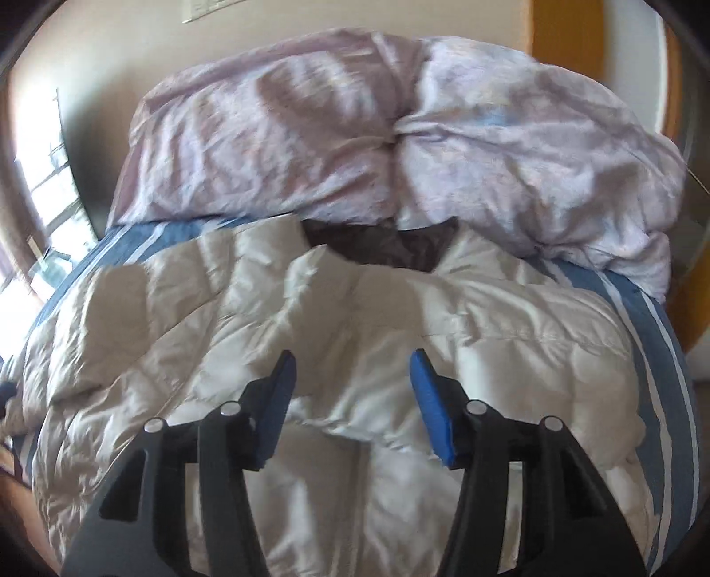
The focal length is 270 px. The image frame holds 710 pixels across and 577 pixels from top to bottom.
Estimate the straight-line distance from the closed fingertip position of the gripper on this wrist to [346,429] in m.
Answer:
0.060

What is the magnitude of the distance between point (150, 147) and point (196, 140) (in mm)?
149

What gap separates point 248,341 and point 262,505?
0.448 feet

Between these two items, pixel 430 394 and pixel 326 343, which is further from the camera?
pixel 326 343

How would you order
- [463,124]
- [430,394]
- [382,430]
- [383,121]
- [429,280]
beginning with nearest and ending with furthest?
[430,394]
[382,430]
[429,280]
[463,124]
[383,121]

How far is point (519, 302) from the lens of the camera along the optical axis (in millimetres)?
207

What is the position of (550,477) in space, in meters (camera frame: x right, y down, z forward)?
(0.052, 0.050, 0.044)

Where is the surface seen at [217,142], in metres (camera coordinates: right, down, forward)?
(-0.204, -0.218, 0.326)

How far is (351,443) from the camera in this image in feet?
0.523

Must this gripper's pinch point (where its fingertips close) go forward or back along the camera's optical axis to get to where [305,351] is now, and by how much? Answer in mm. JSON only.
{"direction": "forward", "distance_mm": 41}

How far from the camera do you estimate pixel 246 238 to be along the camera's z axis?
0.306m

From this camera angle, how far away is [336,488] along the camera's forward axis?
0.421ft

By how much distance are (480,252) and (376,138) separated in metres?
0.210

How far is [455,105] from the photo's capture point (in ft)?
0.912

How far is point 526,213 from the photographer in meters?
0.296

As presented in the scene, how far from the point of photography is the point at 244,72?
0.315 meters

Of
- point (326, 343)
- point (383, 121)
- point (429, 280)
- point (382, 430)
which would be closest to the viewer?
point (382, 430)

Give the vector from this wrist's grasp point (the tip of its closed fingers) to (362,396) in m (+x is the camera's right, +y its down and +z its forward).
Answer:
(0.004, 0.031, 0.032)

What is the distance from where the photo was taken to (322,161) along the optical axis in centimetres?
32.2

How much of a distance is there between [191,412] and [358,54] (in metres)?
0.464

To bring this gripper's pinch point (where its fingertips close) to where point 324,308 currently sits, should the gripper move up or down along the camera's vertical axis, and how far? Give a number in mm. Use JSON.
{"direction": "up", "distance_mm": 22}

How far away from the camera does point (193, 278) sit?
0.268m

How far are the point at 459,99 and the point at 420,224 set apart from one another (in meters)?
0.185

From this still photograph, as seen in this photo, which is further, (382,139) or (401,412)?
(382,139)

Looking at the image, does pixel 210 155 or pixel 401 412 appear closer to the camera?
pixel 401 412

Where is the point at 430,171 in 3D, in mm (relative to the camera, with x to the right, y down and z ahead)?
(99, -151, 318)

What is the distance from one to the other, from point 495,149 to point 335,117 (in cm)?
22.0
